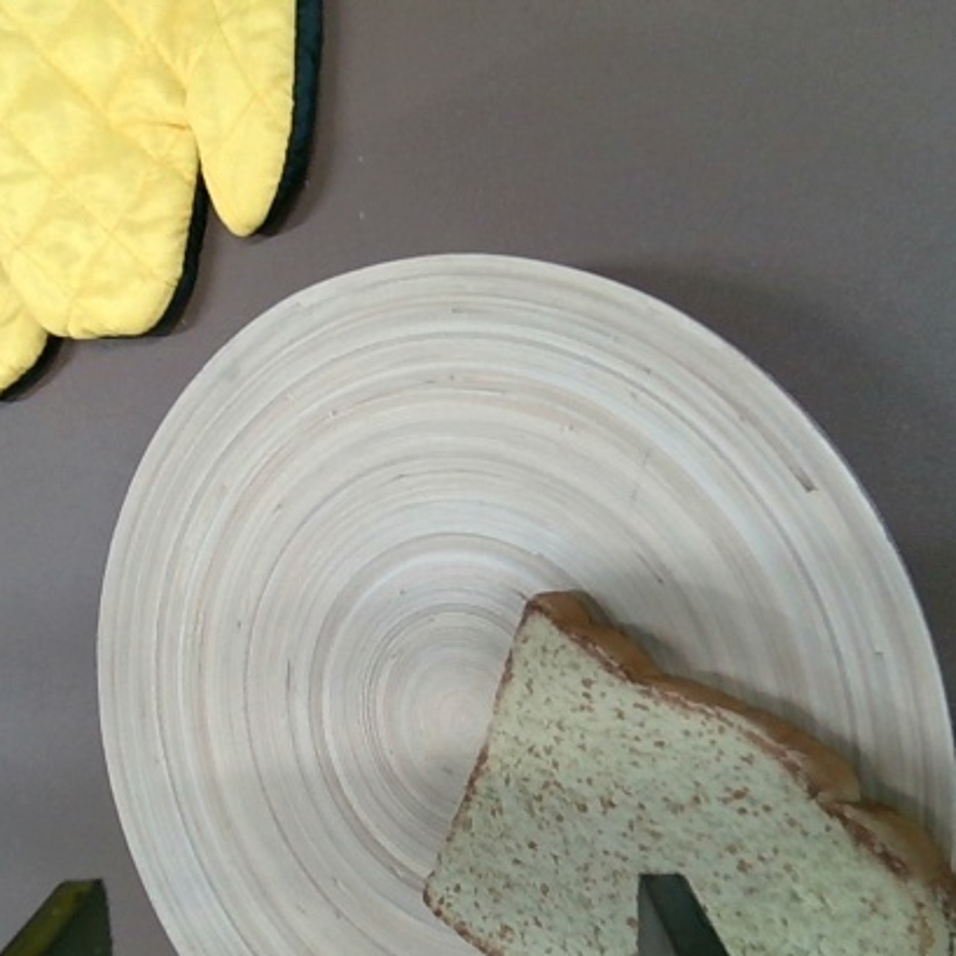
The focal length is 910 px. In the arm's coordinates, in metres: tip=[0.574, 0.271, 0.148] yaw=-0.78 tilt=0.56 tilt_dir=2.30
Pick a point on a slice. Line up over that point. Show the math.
Slice: at (618, 772)
Spot straight below the gripper: (607, 738)
Offset right in the picture ≈ 0.003 m
Offset up in the picture ≈ -0.009 m
Picture right, in the arm's axes = (cos(yaw), sin(yaw)) = (cos(-0.78), sin(-0.78)) = (0.711, -0.703)
Picture up, in the arm's axes = (-sin(yaw), cos(yaw)) = (0.703, 0.711)
Move = offset right × picture right + offset up × picture up = 0.003 × (0.711, -0.703) + (-0.009) × (0.703, 0.711) = (-0.004, -0.009) m
New position = tip + move = (0.574, 0.271) + (-0.004, -0.009) = (0.570, 0.262) m
Distance to move = √((-0.004)² + (-0.009)²) = 0.010 m
Already lined up (within 0.02 m)? 0.010 < 0.02, so yes
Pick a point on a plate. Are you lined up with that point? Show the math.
Plate: at (435, 442)
Spot straight below the gripper: (607, 738)
Offset right in the picture ≈ -0.062 m
Offset up in the picture ≈ 0.089 m
Picture right, in the arm's axes = (cos(yaw), sin(yaw)) = (cos(-0.78), sin(-0.78)) = (0.711, -0.703)
Picture up, in the arm's axes = (-sin(yaw), cos(yaw)) = (0.703, 0.711)
Move = offset right × picture right + offset up × picture up = -0.062 × (0.711, -0.703) + 0.089 × (0.703, 0.711) = (0.018, 0.107) m
New position = tip + move = (0.574, 0.271) + (0.018, 0.107) = (0.592, 0.378) m
Distance to move = √(0.018² + 0.107²) = 0.109 m
Lined up (within 0.02 m)? 0.109 ≥ 0.02, so no
